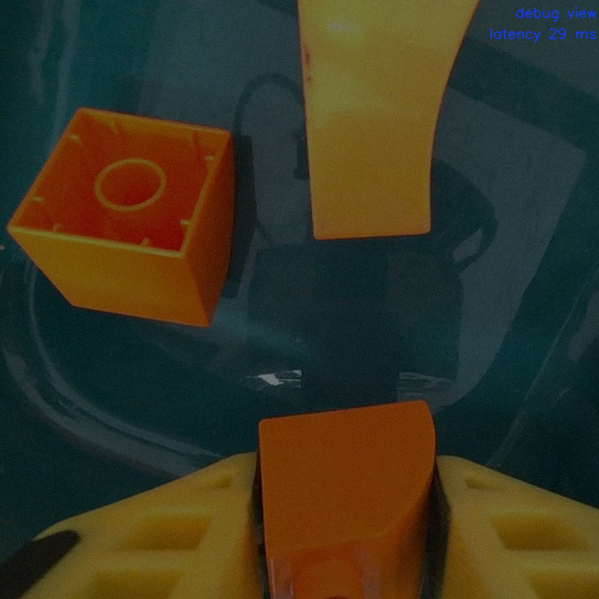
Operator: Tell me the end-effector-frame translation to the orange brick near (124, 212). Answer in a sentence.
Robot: The orange brick near (124, 212) is 4.2 cm left, 4.7 cm up and 1.9 cm forward.
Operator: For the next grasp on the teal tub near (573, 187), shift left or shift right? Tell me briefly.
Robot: Right, that's it.
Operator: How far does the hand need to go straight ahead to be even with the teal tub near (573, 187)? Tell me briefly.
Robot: 4.1 cm in the pointing direction.
